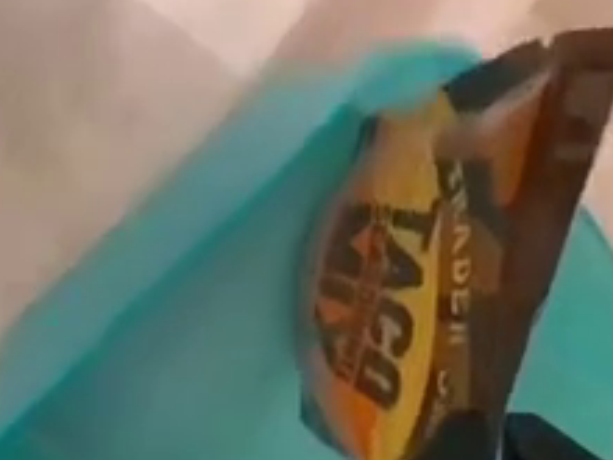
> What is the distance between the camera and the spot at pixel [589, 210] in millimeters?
255 mm.
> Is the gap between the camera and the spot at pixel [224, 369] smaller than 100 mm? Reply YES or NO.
NO.
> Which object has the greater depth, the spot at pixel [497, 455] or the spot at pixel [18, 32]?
The spot at pixel [18, 32].
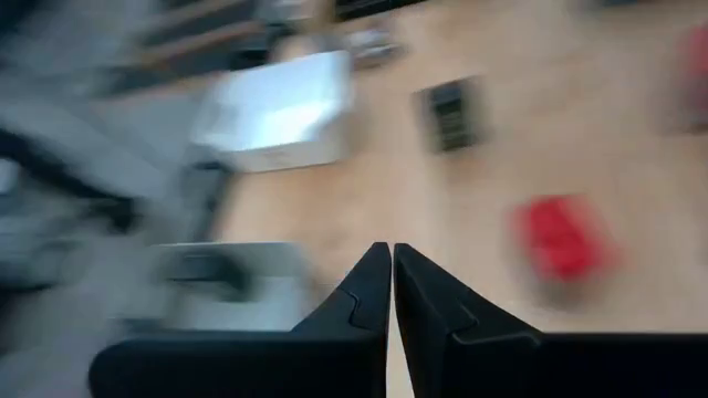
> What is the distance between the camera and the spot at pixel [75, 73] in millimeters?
3216 mm.
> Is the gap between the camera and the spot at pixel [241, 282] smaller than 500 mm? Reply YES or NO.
YES.
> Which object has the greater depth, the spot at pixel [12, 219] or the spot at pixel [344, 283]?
The spot at pixel [12, 219].
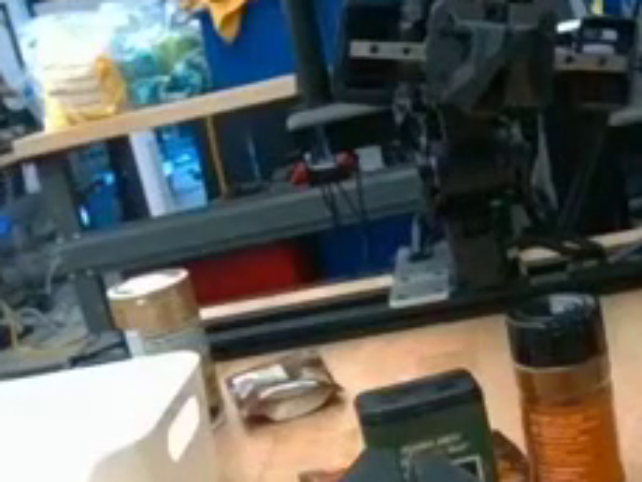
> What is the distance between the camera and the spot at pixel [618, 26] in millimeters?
590 mm.
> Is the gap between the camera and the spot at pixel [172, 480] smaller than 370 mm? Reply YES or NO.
NO.
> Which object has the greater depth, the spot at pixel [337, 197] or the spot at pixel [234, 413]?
The spot at pixel [337, 197].
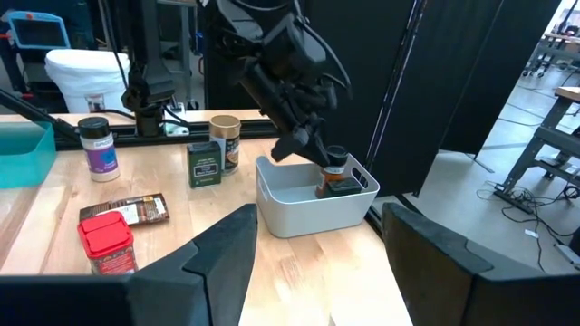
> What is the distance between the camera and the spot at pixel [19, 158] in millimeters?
468 mm.
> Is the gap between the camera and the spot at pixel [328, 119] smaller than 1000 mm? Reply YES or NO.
NO.
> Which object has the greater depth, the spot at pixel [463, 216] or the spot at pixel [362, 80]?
The spot at pixel [463, 216].
